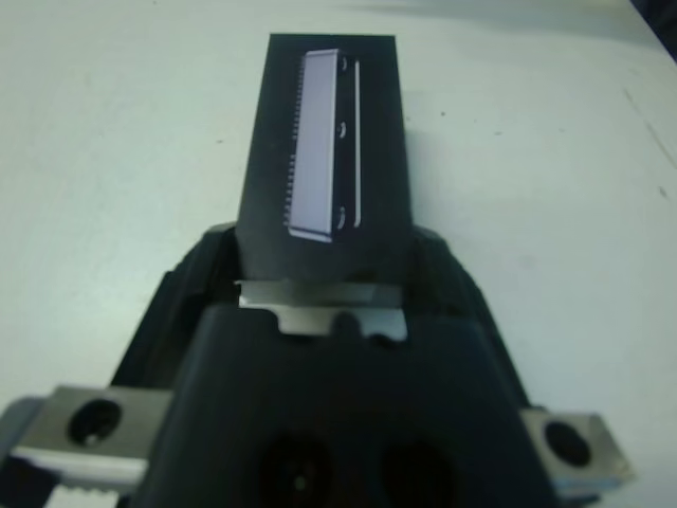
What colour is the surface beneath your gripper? The surface is white.
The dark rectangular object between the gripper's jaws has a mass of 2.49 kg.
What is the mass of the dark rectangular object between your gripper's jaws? Its mass is 2.49 kg.
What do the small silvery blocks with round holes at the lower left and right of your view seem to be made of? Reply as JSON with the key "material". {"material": "metal"}
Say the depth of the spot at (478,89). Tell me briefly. 18.2 cm, roughly.
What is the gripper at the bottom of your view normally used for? It is normally used for grasping and holding objects.
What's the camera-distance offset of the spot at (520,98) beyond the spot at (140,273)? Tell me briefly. Approximately 4.4 cm.
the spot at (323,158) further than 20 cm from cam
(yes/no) no
